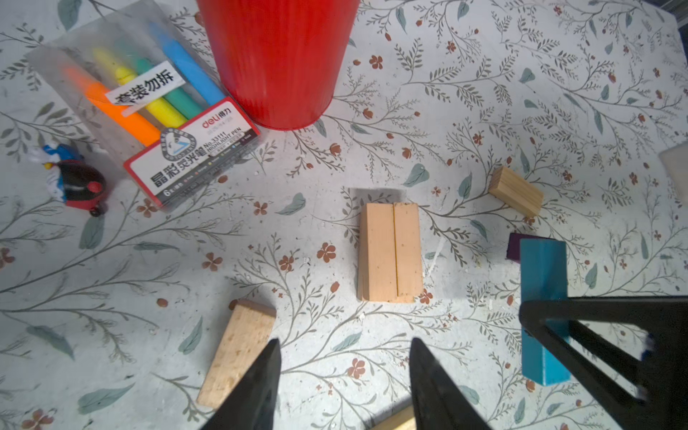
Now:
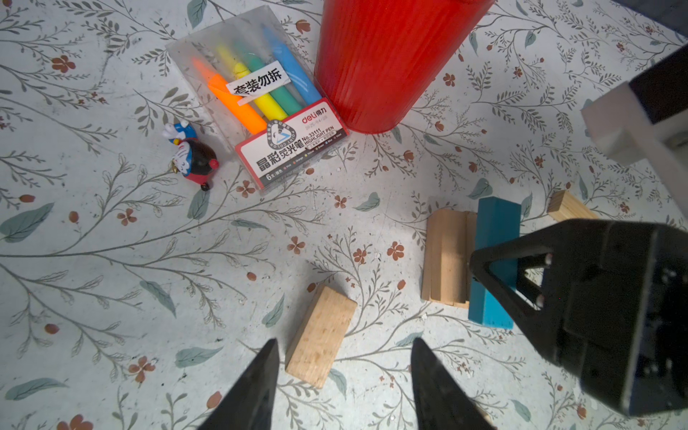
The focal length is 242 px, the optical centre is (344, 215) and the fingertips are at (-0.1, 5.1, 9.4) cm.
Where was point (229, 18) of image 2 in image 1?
[108, 16]
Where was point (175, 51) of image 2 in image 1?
[42, 60]
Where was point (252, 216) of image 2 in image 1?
[157, 237]
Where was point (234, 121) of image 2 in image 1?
[125, 134]
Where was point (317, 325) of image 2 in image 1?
[229, 348]
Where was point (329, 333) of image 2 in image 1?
[244, 354]
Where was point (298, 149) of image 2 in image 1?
[200, 158]
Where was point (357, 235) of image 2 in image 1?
[281, 241]
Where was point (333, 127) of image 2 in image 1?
[239, 128]
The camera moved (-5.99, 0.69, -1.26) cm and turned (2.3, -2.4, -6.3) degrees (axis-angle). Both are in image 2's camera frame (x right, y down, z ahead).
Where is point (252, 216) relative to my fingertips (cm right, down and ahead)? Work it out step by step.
In image 1: (157, 237)
Lens distortion: small
With the camera's turn undone = (157, 237) rotated by (-2.3, 2.4, 6.3) degrees = (170, 226)
Parallax in x = 170 - 252 = -82 px
Pixels from centre = 170 - 344 = -174 px
Depth = (focal length × move right - pixels from centre × move ahead) / parallax = (242 × (-5.99) - (-174) × (-1.26)) / (-82) = (-1449.58 - 219.24) / (-82) = -1668.82 / (-82) = 20.4 cm
Right of the camera = (x - centre x) × depth / focal length = (252 - 344) × 20.4 / 242 = -7.8 cm
Down from the camera = (y - centre y) × depth / focal length = (216 - 215) × 20.4 / 242 = 0.1 cm
From the fingertips = (right, down, depth) - fingertips = (-7.8, 0.1, 20.4) - (-0.1, 5.1, 9.4) = (-7.7, -5.0, 11.0) cm
Is that point where the fingertips would close? no
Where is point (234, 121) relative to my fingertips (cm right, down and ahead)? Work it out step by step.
In image 1: (125, 134)
Lens distortion: small
With the camera's turn undone = (125, 134) rotated by (-2.3, 2.4, 6.3) degrees = (155, 126)
Parallax in x = 155 - 234 = -79 px
Pixels from centre = 155 - 344 = -189 px
Depth = (focal length × move right - pixels from centre × move ahead) / parallax = (242 × (-5.99) - (-189) × (-1.26)) / (-79) = (-1449.58 - 238.14) / (-79) = -1687.72 / (-79) = 21.4 cm
Right of the camera ≈ -9.7 cm
Down from the camera ≈ -7.8 cm
From the fingertips = (right, down, depth) - fingertips = (-9.7, -7.8, 21.4) - (-0.1, 5.1, 9.4) = (-9.6, -12.9, 12.0) cm
Is that point where the fingertips would close? no
